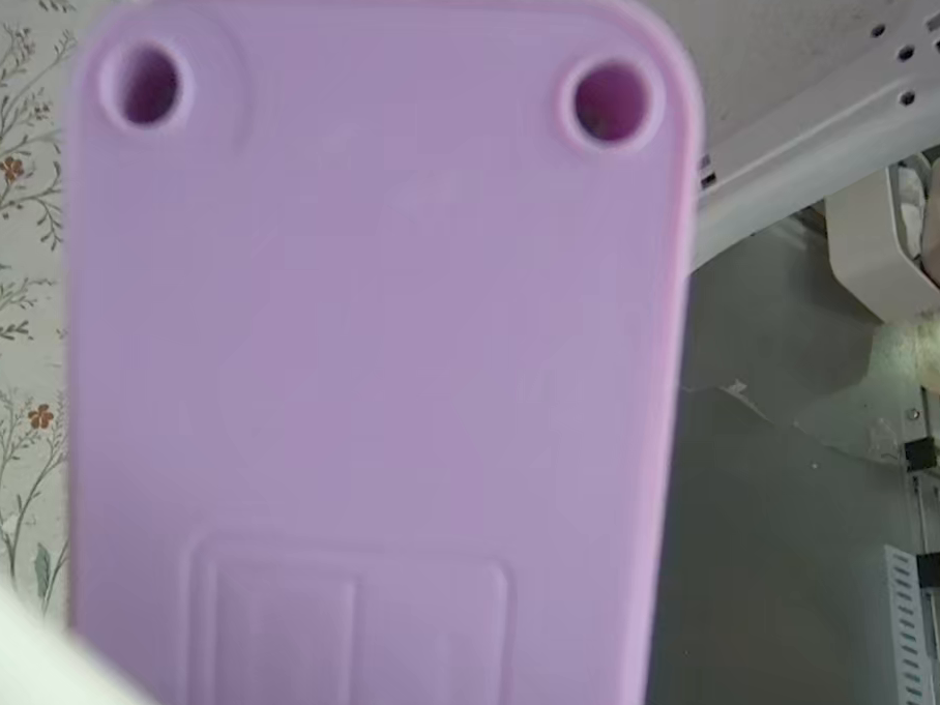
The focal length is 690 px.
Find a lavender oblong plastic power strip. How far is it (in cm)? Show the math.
Position in the image: (379, 292)
Opposite edges: (72, 415), (669, 435)
Size in the image = sqrt((669 - 72)^2 + (435 - 415)^2) = 597 px
Physical size: about 5.1 cm
Distance from the camera = focal length * physical size / size in the image = 690 * 5.1 / 597 = 5.9 cm
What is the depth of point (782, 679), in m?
0.54
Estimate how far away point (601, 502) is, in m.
0.06
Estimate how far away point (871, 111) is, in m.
0.33
